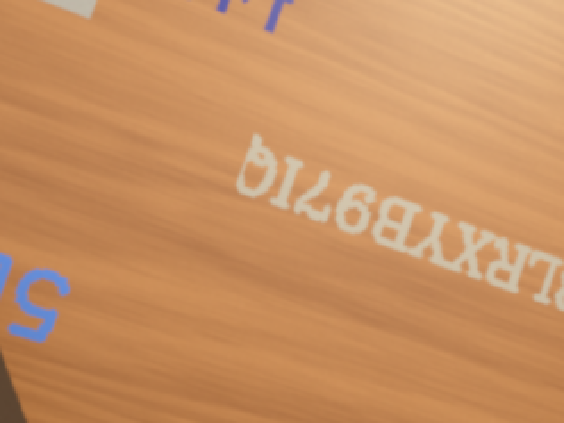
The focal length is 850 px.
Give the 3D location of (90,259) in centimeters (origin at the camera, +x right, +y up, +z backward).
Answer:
(-3.2, -0.8, -14.4)

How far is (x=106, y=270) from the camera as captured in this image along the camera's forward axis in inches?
5.71

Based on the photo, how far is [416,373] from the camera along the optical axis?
156 millimetres

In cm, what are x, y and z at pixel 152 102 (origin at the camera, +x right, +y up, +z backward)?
(-2.2, 1.9, -14.5)

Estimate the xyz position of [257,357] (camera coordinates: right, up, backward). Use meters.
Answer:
(-0.004, -0.026, -0.151)

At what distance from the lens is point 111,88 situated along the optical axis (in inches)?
5.66

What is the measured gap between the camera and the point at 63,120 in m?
0.143

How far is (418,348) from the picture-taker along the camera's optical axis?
15.6 cm

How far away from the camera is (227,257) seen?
14.9 centimetres

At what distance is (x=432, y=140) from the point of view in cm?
15.5

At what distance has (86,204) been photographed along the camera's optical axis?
14.4cm

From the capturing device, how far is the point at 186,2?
14.6 cm
